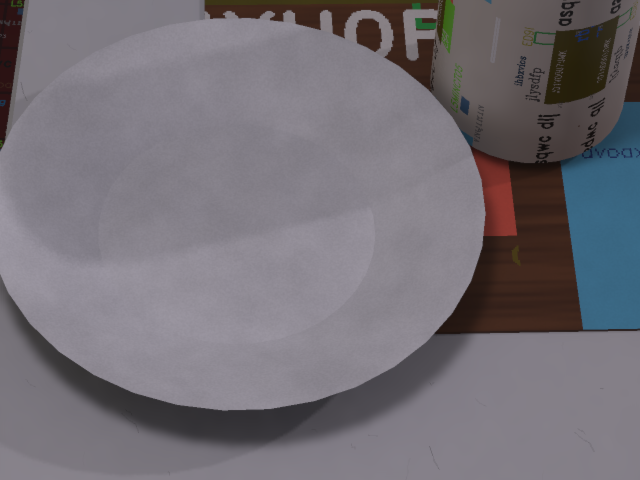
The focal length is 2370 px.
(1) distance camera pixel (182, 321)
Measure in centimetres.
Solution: 82.4 centimeters
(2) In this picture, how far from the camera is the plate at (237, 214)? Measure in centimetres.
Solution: 85.3 centimeters
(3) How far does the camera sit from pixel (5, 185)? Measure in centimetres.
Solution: 83.8 centimeters
